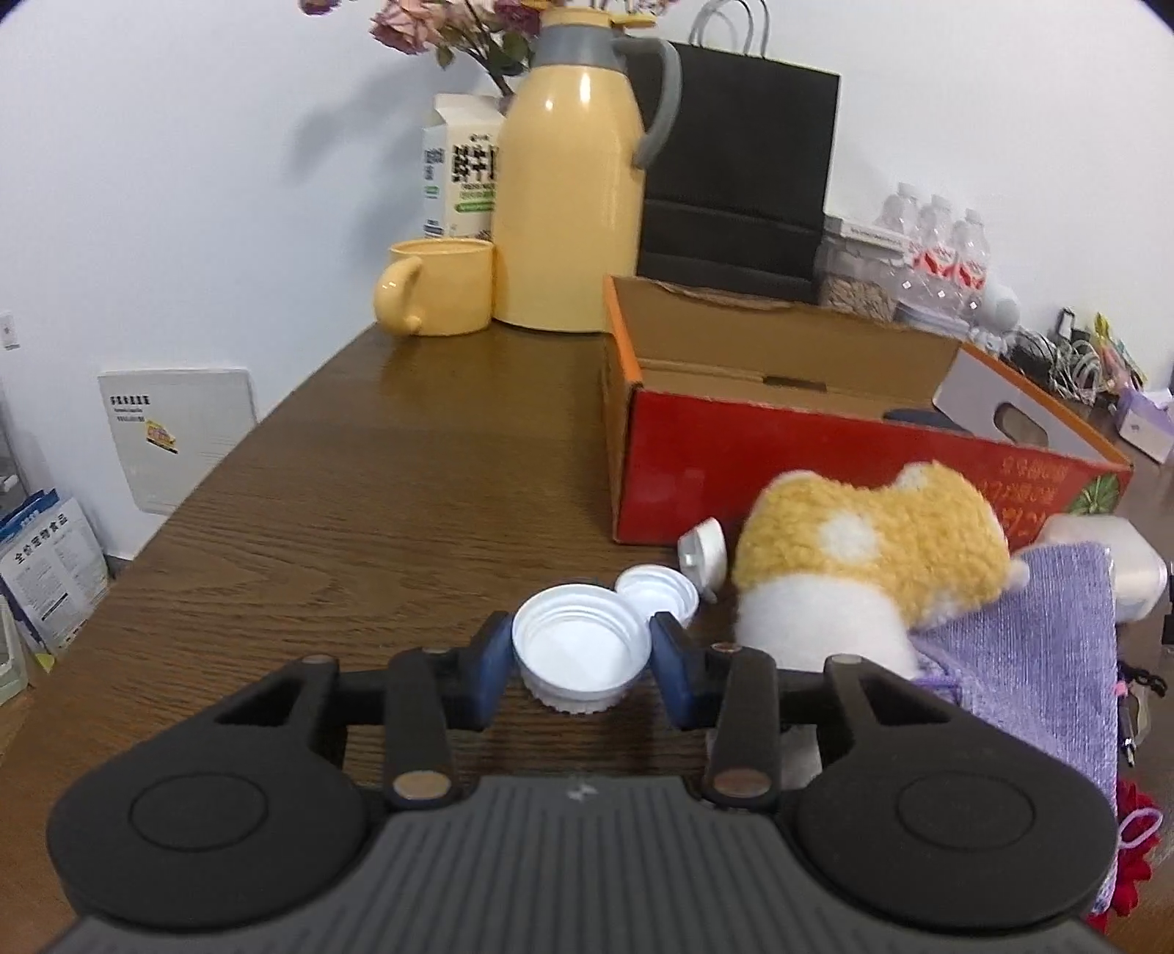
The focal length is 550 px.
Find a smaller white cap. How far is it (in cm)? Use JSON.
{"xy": [661, 591], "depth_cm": 19.4}
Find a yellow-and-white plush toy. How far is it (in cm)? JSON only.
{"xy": [866, 558], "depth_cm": 14.8}
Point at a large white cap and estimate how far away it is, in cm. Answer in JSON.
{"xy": [580, 650], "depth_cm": 14.1}
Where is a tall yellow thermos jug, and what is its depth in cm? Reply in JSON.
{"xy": [569, 184], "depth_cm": 41.0}
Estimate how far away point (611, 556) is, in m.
0.225
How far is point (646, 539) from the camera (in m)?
0.227
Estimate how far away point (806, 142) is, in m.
0.486
